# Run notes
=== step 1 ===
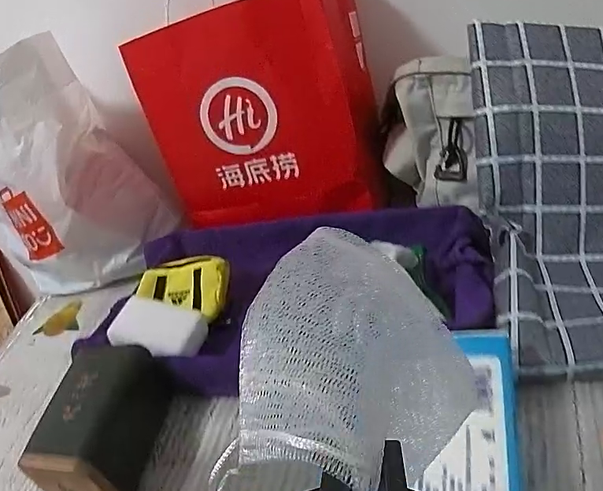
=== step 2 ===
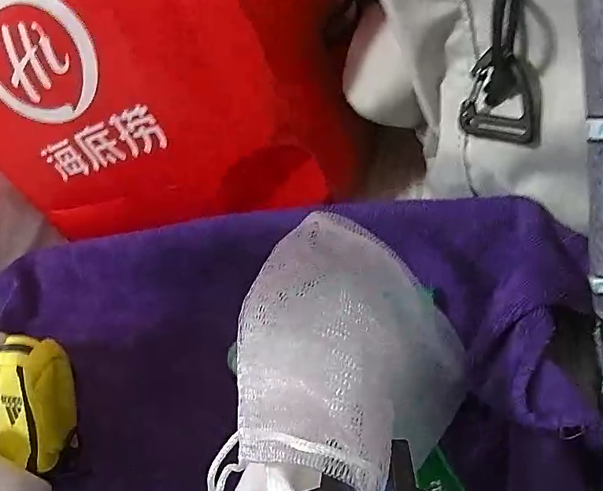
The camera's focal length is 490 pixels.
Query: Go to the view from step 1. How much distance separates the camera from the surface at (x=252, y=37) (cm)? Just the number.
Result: 44.3
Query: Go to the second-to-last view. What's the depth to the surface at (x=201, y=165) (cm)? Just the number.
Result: 53.8
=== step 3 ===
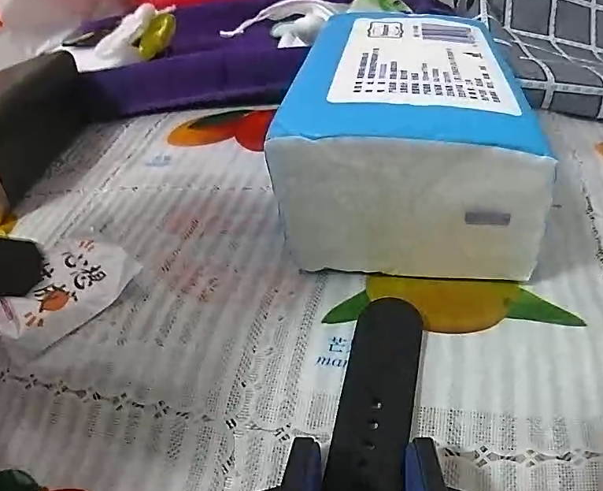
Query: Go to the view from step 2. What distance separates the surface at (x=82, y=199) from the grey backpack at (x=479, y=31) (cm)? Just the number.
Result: 24.8
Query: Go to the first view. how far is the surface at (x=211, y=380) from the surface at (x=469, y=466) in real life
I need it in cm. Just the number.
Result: 22.1
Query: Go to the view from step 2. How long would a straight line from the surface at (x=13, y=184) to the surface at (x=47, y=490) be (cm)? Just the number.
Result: 20.9
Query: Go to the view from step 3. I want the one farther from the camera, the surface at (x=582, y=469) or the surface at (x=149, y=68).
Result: surface at (x=149, y=68)
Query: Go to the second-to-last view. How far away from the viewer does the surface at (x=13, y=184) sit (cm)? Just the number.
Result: 30.4
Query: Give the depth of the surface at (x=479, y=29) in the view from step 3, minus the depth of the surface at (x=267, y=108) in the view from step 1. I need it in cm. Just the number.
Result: -25.6
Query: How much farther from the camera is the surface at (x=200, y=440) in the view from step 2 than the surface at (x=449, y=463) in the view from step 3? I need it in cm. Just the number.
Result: 8.9
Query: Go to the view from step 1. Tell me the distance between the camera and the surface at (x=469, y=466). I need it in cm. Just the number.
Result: 20.4
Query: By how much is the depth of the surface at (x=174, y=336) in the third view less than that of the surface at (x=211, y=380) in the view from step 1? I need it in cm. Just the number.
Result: 20.5
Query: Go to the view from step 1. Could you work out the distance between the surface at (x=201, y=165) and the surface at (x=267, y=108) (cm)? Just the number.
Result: 10.7
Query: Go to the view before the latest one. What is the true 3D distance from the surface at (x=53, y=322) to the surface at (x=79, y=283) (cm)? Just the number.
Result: 3.5
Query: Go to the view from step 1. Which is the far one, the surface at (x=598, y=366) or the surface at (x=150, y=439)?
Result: surface at (x=150, y=439)
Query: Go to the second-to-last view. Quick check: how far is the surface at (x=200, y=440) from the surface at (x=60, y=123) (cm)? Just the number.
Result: 18.4
